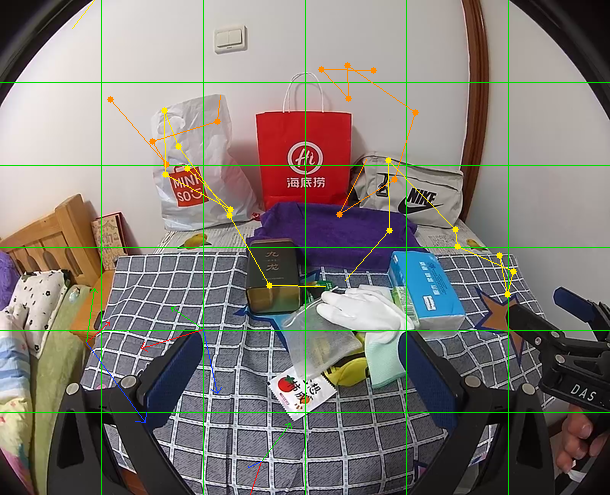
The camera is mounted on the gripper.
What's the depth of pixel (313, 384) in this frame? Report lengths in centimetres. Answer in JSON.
{"answer_cm": 25.8}

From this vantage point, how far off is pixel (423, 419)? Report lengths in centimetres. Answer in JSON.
{"answer_cm": 21.2}

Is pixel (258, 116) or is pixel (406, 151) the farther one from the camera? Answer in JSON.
{"answer": "pixel (406, 151)"}

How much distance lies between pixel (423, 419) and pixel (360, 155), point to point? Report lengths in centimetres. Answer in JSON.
{"answer_cm": 68.5}

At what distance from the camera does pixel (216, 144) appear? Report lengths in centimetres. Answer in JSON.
{"answer_cm": 43.1}

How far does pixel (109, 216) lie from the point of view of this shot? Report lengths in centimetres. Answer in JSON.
{"answer_cm": 63.1}

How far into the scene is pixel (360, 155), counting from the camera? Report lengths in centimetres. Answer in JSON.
{"answer_cm": 65.0}

